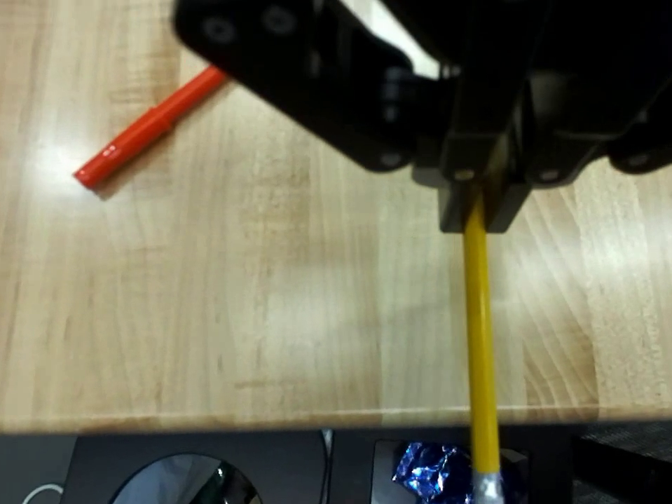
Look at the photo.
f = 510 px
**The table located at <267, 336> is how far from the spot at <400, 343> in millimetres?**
51

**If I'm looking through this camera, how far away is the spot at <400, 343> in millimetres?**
196

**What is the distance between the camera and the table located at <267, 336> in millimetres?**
200

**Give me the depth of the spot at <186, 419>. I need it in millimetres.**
195

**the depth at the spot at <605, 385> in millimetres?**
185

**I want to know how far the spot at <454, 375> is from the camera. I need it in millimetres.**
192

